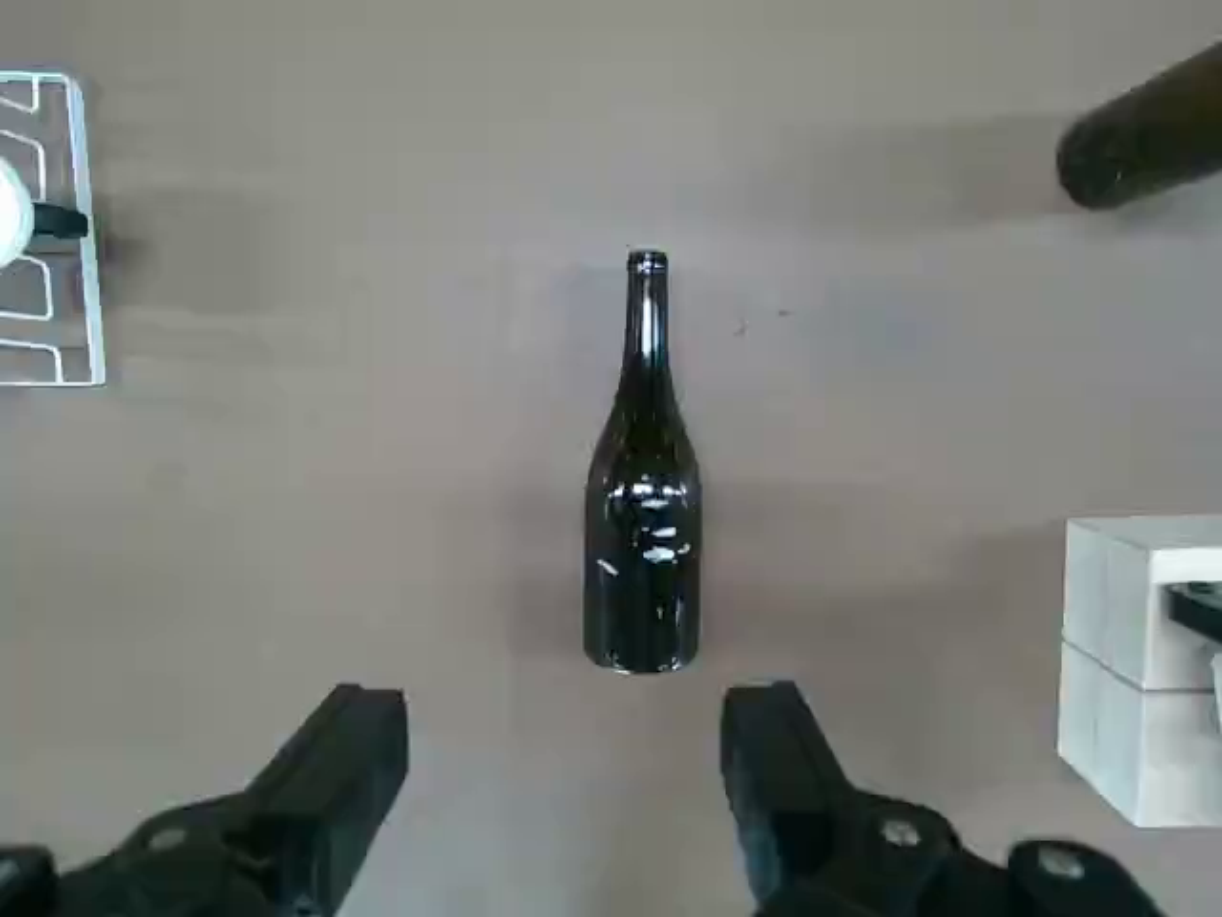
Does the bottle at x=642, y=488 fit in 30 millimeters of space side to side? True or false? false
How long is the bottle at x=642, y=488 from one end to the other? [mm] 295 millimeters
